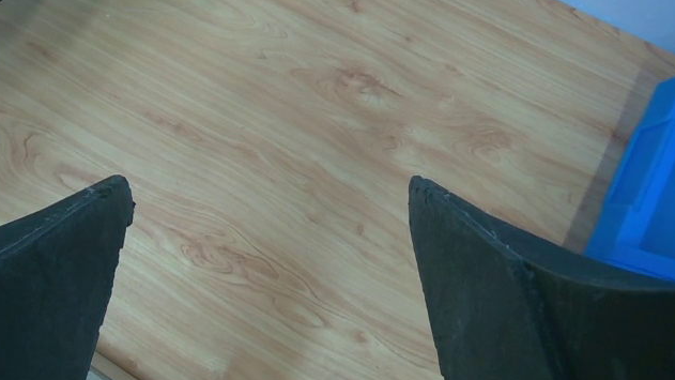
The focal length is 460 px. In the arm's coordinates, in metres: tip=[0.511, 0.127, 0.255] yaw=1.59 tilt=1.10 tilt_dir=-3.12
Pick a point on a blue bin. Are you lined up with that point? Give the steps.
Blue bin: at (666, 233)
Where the gripper would land if lowered straight down: (282, 217)
Error right in the image ≈ 0.306 m
Error up in the image ≈ -0.017 m
Image right, in the arm's axes = (cos(yaw), sin(yaw)) = (cos(1.59), sin(1.59)) = (-0.019, 1.000)
Image up, in the arm's axes = (-sin(yaw), cos(yaw)) = (-1.000, -0.019)
Move = error right * image right + error up * image up = 0.306 * (-0.019, 1.000) + (-0.017) * (-1.000, -0.019) = (0.011, 0.306) m
Goal = tip + move = (0.511, 0.127) + (0.011, 0.306) = (0.522, 0.433) m
Length of the move = sqrt(0.011^2 + 0.306^2) = 0.306 m
Lined up (within 0.02 m)? 0.306 >= 0.02, so no
